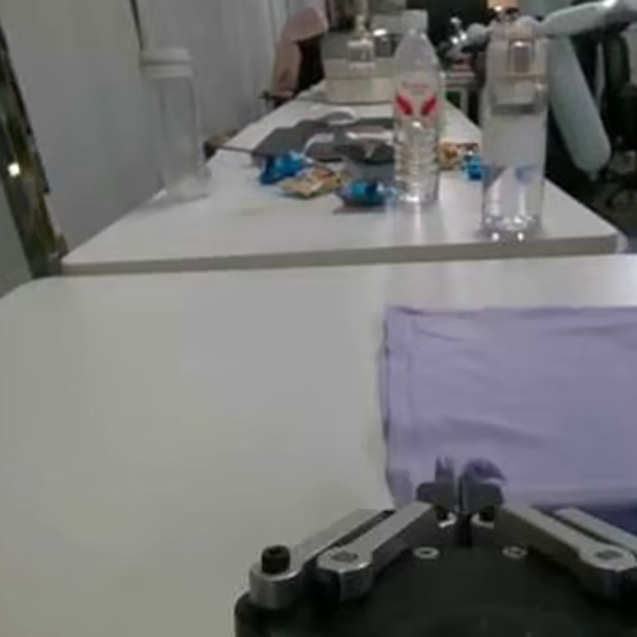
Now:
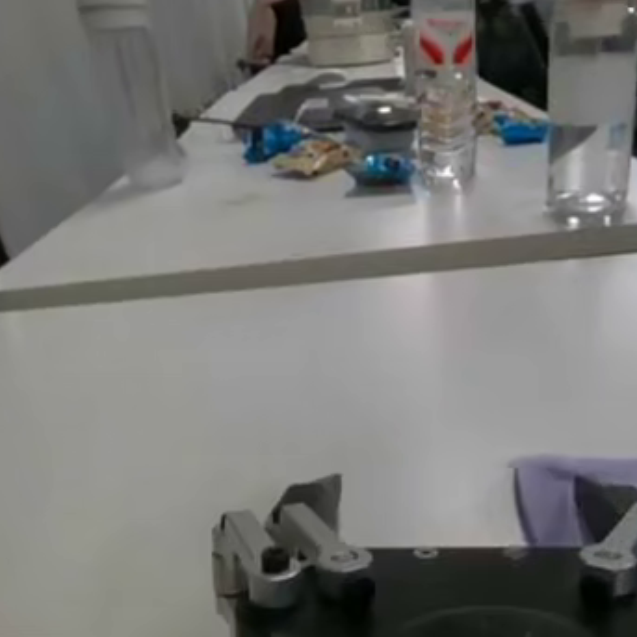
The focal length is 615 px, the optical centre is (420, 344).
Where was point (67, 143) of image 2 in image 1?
[104, 162]
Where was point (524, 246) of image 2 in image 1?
[457, 251]
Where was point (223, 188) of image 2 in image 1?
[240, 202]
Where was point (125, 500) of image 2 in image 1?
[167, 373]
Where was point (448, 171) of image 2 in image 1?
[416, 197]
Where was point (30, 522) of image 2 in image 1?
[112, 381]
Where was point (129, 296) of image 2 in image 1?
[166, 273]
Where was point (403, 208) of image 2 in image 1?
[376, 223]
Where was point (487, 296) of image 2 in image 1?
[416, 279]
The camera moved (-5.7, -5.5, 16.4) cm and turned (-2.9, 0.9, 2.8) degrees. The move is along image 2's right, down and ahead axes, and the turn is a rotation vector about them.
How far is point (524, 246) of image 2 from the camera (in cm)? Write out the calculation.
Match in image 1: (457, 251)
Lens distortion: small
Without the rotation = (457, 251) rotated by (2.9, -0.9, -2.8) degrees = (442, 218)
Shift in x = 442 - 524 = -82 px
Pixels from centre = 442 - 420 = 22 px
Depth = (focal length * move right - pixels from centre * move ahead) / shift = (615 * (-5.7) - 22 * 16.4) / (-82) = (-3505.5 - 360.8) / (-82) = -3866.3 / (-82) = 47.2 cm
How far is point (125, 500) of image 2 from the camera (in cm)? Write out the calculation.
Match in image 1: (167, 373)
Lens distortion: small
Without the rotation = (167, 373) rotated by (2.9, -0.9, -2.8) degrees = (157, 355)
Shift in y = 355 - 500 = -145 px
Pixels from centre = 355 - 344 = 11 px
Depth = (focal length * move down - pixels from centre * move ahead) / shift = (615 * (-5.5) - 11 * 16.4) / (-145) = (-3382.5 - 180.4) / (-145) = -3562.9 / (-145) = 24.6 cm
